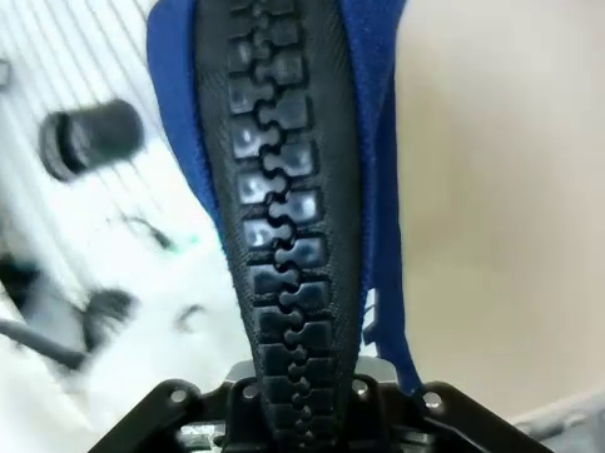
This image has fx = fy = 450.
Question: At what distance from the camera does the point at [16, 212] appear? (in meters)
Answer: about 0.628 m

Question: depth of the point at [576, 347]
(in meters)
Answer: about 0.304 m

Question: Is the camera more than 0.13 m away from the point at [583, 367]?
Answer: yes

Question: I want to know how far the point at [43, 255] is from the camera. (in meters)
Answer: about 0.641 m

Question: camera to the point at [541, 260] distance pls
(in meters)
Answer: about 0.291 m

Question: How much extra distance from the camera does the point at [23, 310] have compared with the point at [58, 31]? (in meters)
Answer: about 0.152 m

